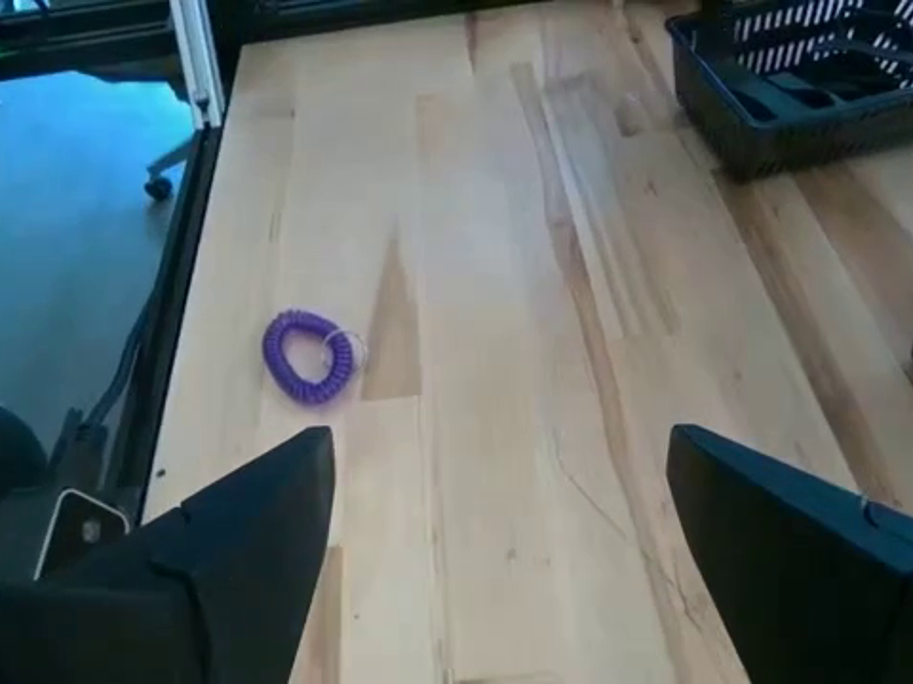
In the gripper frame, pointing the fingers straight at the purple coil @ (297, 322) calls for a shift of 4 inches left and 2 inches down.
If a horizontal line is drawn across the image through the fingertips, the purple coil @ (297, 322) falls above it.
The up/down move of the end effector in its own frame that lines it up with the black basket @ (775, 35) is 4 inches up.
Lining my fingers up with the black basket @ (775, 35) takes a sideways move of 8 inches right.
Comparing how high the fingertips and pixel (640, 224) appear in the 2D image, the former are lower.
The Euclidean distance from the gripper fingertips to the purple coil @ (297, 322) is 9 inches.
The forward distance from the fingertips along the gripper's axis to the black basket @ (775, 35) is 13 inches.
